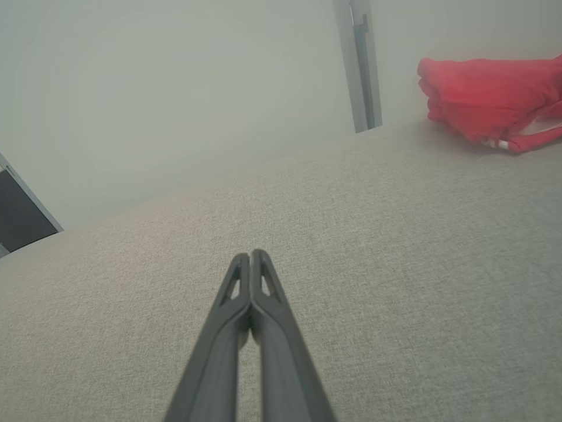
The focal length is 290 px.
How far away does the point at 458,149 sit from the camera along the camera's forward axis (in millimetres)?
336

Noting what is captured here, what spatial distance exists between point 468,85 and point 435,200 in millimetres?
134

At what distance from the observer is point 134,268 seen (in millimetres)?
330

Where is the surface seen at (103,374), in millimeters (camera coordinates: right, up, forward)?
(-146, -134, 211)

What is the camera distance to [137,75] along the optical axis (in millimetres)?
671

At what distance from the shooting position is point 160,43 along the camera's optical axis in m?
0.65

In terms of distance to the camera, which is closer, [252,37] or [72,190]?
[252,37]

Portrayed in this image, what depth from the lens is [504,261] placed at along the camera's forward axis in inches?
7.94

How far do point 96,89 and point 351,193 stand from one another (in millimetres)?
693

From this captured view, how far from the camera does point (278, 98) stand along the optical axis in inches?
28.45

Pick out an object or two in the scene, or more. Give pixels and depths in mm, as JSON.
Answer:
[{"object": "red garment", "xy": [510, 97], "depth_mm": 293}]

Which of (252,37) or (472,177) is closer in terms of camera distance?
(472,177)

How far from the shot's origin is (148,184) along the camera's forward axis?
0.80 metres

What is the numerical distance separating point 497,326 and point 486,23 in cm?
75.6

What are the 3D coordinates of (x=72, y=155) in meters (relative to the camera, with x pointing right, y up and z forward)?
(-0.572, 0.156, 0.745)

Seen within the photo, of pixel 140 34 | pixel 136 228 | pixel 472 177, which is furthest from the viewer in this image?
pixel 140 34

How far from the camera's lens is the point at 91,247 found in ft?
1.42

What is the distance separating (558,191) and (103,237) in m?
0.56
